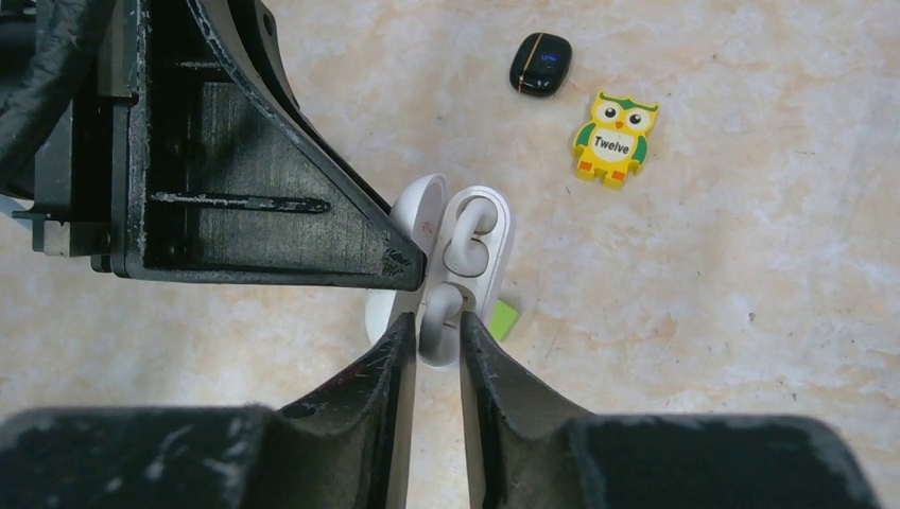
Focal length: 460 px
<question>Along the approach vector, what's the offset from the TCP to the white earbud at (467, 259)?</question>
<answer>0.019 m.</answer>
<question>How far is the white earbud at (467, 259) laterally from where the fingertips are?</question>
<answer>0.010 m to the right.</answer>
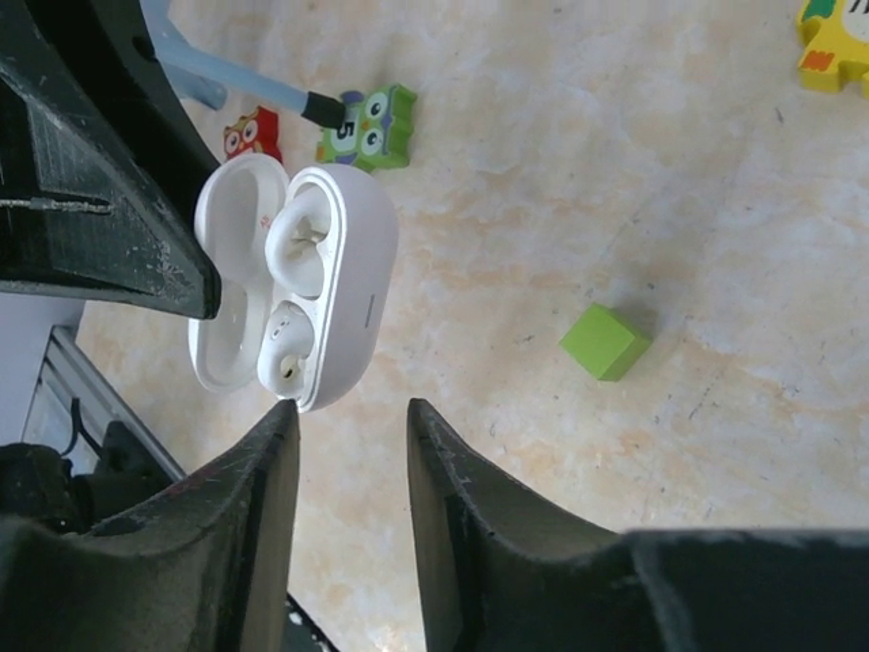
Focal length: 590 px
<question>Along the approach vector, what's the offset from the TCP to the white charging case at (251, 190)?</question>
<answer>0.035 m.</answer>
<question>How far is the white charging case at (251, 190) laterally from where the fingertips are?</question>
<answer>0.024 m to the left.</answer>
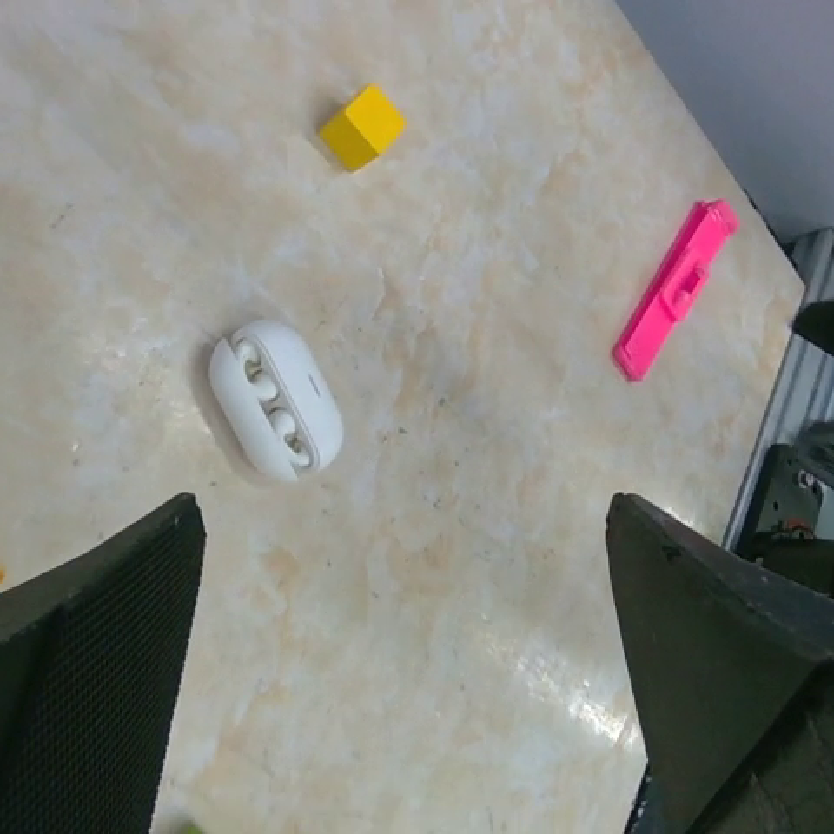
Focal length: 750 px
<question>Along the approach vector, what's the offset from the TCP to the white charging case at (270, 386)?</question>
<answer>0.127 m.</answer>
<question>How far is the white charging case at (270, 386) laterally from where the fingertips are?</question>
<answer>0.057 m to the left.</answer>
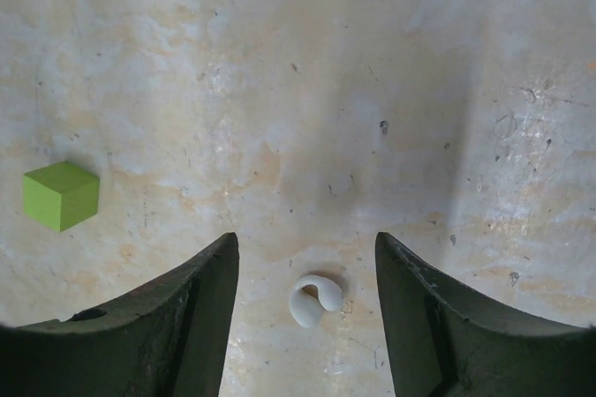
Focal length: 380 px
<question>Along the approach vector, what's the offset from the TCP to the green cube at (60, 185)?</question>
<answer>0.047 m.</answer>
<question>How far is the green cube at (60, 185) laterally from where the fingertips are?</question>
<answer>0.129 m to the left.</answer>
